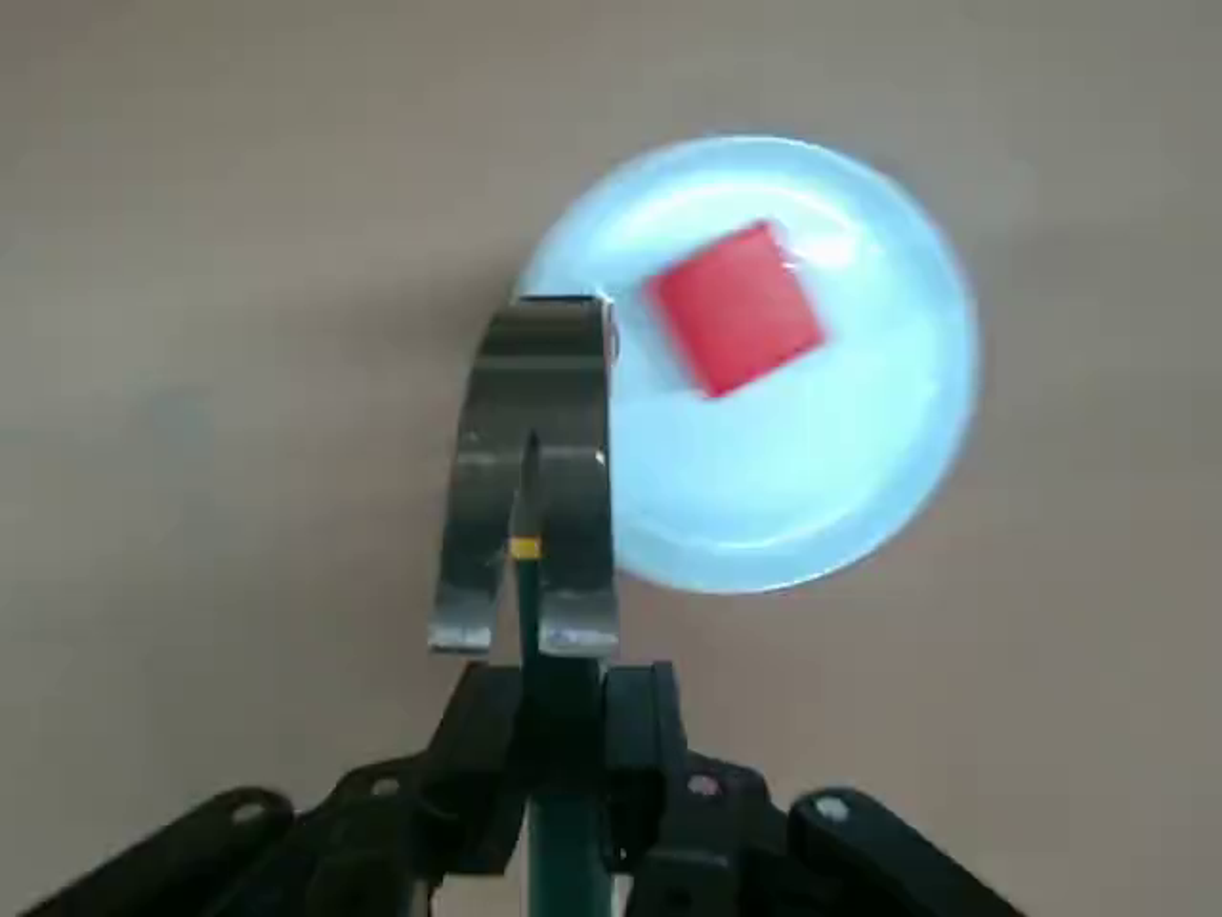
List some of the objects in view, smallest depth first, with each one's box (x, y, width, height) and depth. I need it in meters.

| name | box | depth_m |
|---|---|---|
| red cube | [649, 222, 176, 175] | 0.277 |
| light blue plate | [519, 138, 459, 454] | 0.323 |

